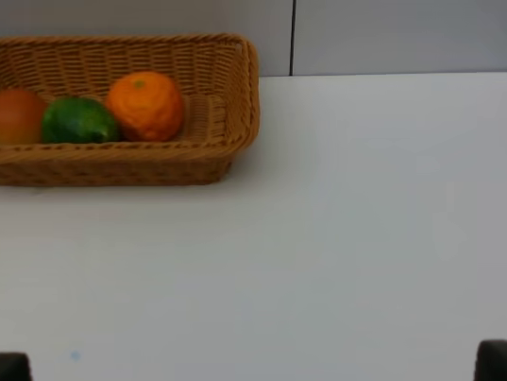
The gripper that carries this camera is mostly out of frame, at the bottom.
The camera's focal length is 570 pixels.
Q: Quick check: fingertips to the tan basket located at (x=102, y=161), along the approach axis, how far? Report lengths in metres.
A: That'd be 0.381 metres.
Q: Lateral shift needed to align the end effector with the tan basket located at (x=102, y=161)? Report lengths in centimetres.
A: From here, 11.6 centimetres to the left.
